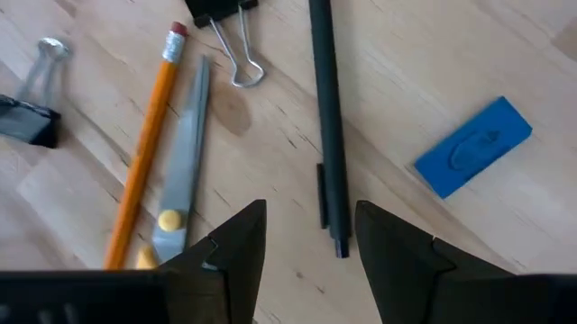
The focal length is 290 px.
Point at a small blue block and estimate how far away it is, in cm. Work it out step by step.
Pixel: (498, 130)
Edge pixels: (427, 182), (519, 113)
Size in pixels = sqrt((519 - 427)^2 + (182 - 113)^2) = 115 px
True size: about 4.7 cm
Distance = focal length * true size / size in pixels = 290 * 4.7 / 115 = 11.9 cm
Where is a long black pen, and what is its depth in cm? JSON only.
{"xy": [334, 188], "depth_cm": 12.7}
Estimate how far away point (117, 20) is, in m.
0.146
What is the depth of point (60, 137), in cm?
14.8
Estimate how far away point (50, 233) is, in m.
0.147
